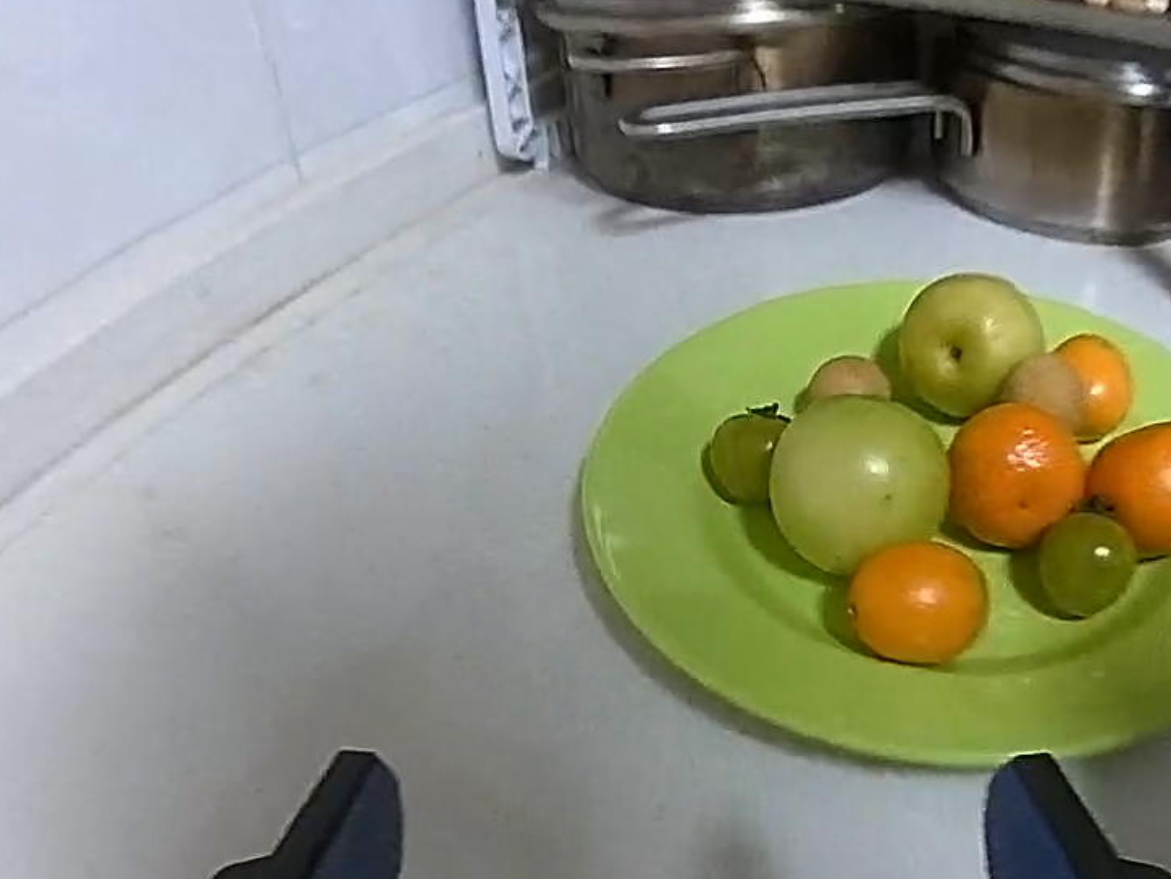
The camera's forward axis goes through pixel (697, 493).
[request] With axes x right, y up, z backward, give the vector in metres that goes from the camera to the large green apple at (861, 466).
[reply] 0.044, 0.011, -0.254
